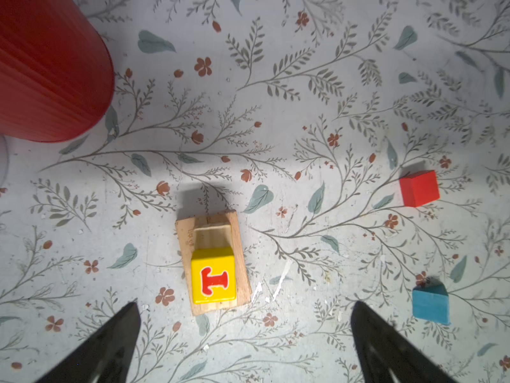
In which direction and by how much should the end effector translate sideways to align with the red block at x=420, y=184?
Options: right 183 mm | left 183 mm
right 183 mm
Distance of the small yellow block at x=214, y=275 from the lens?
Options: 143 mm | 80 mm
143 mm
fingers to the red pencil cup at x=26, y=67 how far
Options: 159 mm | 340 mm
159 mm
Is the small yellow block at x=214, y=275 to the gripper's left or to its right?
Options: right | left
left
how far do the fingers have to go forward to get to the red block at x=420, y=184
Options: 139 mm | 235 mm | 82 mm | 48 mm
139 mm
